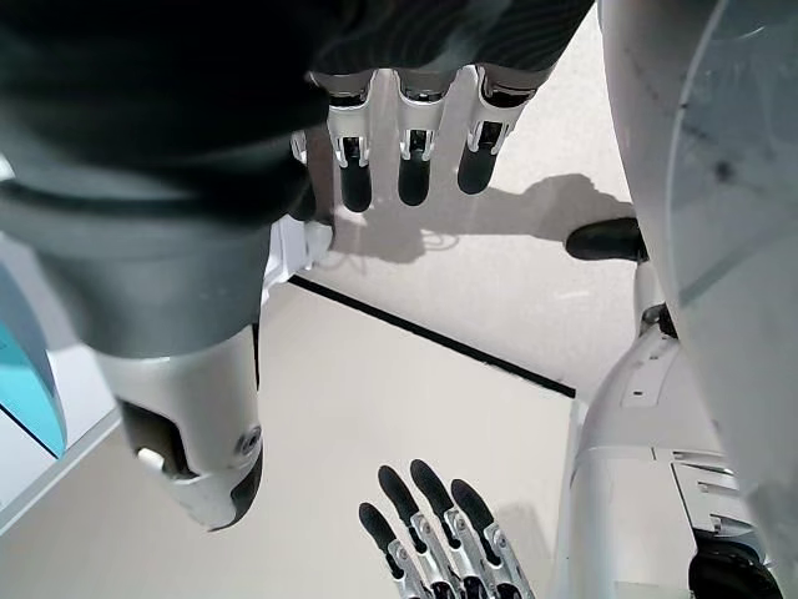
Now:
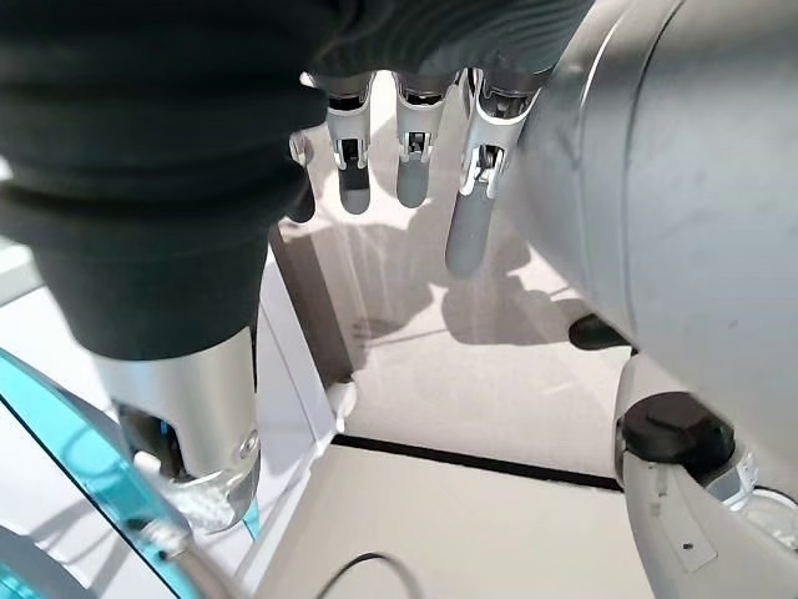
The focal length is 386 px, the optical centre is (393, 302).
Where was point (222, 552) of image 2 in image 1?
hidden
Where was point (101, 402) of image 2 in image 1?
hidden
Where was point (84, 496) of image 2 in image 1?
hidden
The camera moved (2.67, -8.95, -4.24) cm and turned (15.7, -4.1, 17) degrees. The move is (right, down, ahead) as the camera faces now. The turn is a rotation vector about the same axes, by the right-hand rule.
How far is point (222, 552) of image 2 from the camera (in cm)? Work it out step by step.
Same point in image 1: hidden, so can't triangulate
Estimated depth ≈ 54.8 cm
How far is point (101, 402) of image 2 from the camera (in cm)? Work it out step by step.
Same point in image 1: hidden, so can't triangulate
Estimated depth ≈ 39.6 cm
